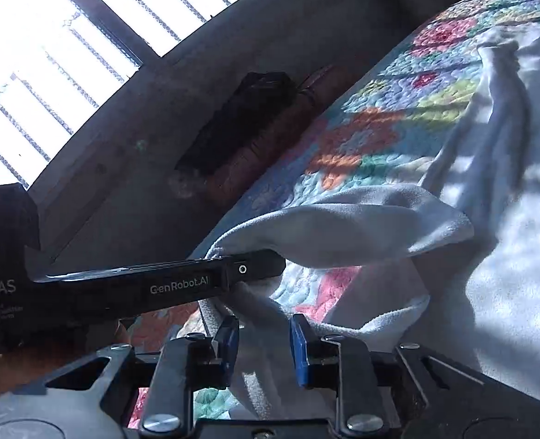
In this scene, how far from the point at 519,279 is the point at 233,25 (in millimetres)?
974

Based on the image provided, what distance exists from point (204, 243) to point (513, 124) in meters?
0.495

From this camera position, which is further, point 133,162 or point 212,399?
point 133,162

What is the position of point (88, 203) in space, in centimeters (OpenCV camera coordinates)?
(-47.9, -4.9, 82.7)

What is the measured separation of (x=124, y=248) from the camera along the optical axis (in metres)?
0.868

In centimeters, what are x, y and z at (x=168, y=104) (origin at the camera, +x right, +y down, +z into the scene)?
(-26.7, -31.2, 86.0)

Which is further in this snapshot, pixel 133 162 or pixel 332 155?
pixel 133 162

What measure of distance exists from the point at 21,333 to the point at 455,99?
18.22 inches

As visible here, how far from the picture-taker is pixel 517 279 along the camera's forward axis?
159 mm

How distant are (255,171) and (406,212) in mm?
474

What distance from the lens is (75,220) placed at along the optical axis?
82.0 centimetres

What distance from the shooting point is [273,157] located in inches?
25.85

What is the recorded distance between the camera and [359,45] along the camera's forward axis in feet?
3.235

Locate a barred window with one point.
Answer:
(36, 41)

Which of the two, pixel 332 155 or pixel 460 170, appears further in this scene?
pixel 332 155

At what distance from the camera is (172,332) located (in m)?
0.449

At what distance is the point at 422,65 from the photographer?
0.512m

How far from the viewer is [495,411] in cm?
5.1
